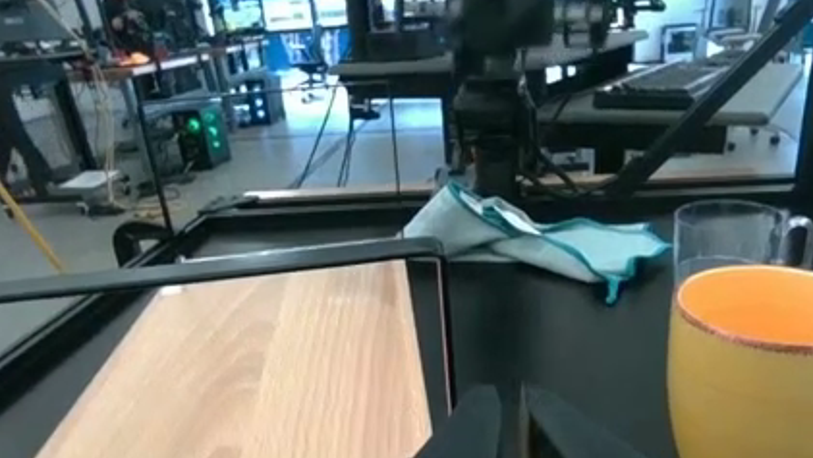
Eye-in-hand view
How far do I need to slide sideways to line up with the handle? (Unit: cm) Tell me briefly. 22.6 centimeters to the right or so.
Looking down the gripper's axis, how far ahead of the tips is the orange cup? (Unit: cm) Tell me briefly. 12.6 centimeters more.
The orange cup is on the left or the right of the end effector? Answer in a sentence. That's right.
How far is it, along the gripper's heading, from the fingertips to the mug at pixel 732,232? (Unit: cm) Tell me briefly. About 32.6 centimeters, forward only.
What's the distance from my viewpoint to the handle? (Unit: cm) Tell me briefly. 42.7 centimeters.
